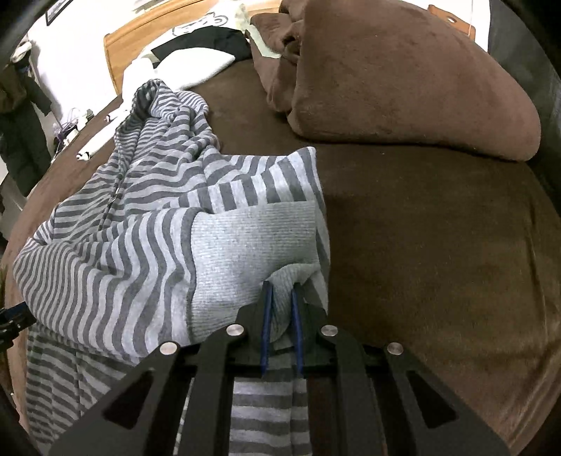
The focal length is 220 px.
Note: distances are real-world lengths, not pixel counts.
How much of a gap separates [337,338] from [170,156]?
236mm

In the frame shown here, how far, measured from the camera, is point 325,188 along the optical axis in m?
0.18

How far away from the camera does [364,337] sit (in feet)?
0.36

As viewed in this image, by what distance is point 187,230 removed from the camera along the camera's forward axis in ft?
0.48

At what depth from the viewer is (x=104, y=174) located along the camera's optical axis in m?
0.26

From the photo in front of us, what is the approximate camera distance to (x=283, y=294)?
108mm

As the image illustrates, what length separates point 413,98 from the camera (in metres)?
0.16

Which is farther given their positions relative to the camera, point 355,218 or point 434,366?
point 355,218

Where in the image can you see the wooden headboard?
[119,49]

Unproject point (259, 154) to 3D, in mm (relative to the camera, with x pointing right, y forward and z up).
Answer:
(-23, 232, 87)

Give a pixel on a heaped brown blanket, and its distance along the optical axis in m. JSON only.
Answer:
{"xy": [403, 88], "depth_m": 0.157}

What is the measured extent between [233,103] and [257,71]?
213 millimetres

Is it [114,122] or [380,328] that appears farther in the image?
[114,122]

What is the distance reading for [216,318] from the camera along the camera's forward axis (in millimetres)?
115

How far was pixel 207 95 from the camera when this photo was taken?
0.42m

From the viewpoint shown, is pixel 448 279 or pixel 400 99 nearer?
pixel 448 279

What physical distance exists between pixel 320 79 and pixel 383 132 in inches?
3.49

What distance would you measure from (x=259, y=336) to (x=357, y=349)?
3.6cm

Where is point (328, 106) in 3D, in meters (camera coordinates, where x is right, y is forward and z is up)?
(0.050, 0.192, 0.129)
